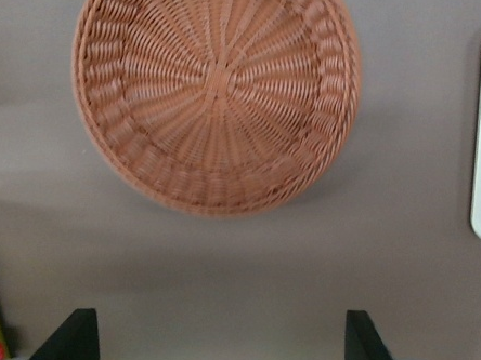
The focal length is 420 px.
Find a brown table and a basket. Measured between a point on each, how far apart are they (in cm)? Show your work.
Brown table: pixel (416, 58), depth: about 46.2 cm
Basket: pixel (216, 68), depth: about 45.9 cm
Difference across the image: about 22.1 cm
Depth difference = 46.2 - 45.9 = 0.3 cm
Distance = sqrt(difference across the image^2 + depth difference^2) = sqrt(22.1^2 + 0.3^2) = 22.1 cm
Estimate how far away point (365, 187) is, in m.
0.515
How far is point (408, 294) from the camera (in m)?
0.565
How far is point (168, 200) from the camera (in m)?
0.471
